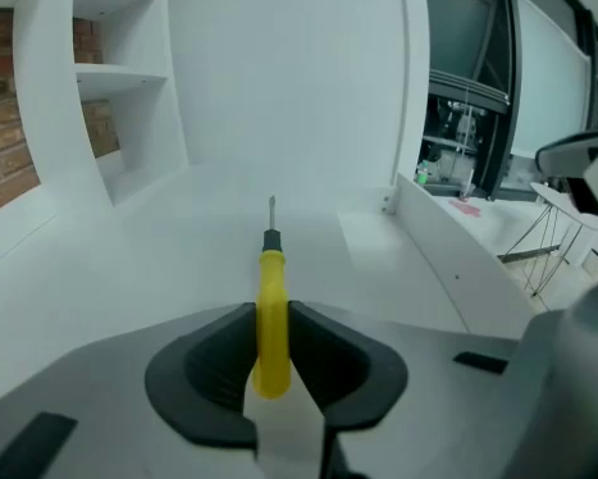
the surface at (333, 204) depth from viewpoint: 49.8 cm.
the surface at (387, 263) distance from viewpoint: 36.7 cm.
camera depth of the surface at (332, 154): 72.8 cm.
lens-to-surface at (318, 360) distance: 8.4 cm.
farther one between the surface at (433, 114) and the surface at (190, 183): The surface at (433, 114).
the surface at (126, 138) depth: 36.8 cm.
